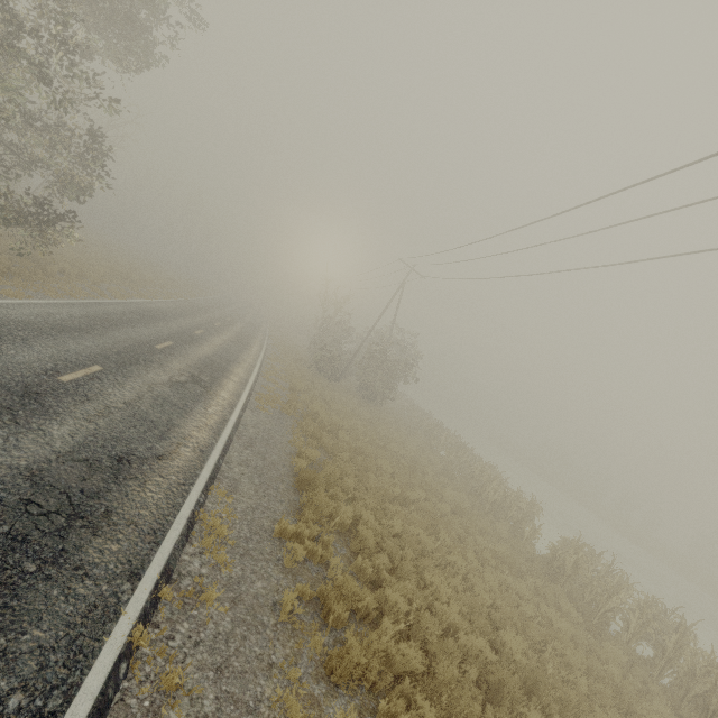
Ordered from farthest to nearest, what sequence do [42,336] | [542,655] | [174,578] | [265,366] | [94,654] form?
[265,366], [42,336], [542,655], [174,578], [94,654]

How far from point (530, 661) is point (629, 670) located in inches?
179

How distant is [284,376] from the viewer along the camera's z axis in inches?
866

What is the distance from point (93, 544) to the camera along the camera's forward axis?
469 cm

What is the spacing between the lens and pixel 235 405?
40.7ft

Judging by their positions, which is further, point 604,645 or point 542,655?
point 604,645

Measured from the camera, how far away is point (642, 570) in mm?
26781

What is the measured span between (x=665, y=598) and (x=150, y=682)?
30334mm

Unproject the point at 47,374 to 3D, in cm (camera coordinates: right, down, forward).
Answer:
(-673, 33, 776)

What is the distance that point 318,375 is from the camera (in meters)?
28.6

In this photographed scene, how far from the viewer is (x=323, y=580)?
22.1ft

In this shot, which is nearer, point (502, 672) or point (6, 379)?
point (502, 672)

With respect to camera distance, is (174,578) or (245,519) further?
(245,519)

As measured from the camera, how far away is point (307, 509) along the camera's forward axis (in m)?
8.34

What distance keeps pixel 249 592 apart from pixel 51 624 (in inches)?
102

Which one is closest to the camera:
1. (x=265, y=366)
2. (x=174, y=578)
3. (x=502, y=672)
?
(x=174, y=578)

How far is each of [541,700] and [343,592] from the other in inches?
169

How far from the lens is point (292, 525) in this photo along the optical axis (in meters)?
7.20

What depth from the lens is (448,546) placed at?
10898 mm

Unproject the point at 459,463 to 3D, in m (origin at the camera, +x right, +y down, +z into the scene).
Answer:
(6.37, 6.65, 22.77)

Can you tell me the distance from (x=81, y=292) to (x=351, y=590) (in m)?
17.1
